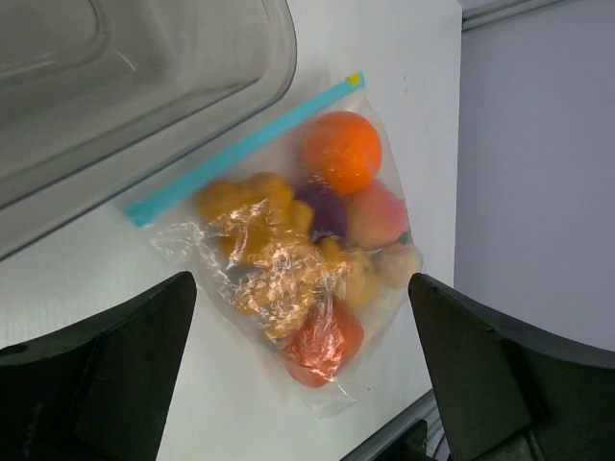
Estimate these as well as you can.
- With the camera held level facing north, which way from centre lies the light-blue zip strip, east or west?
- west
- After exchanging the two side halves of this picture, would the left half contain the light-blue zip strip?
- no
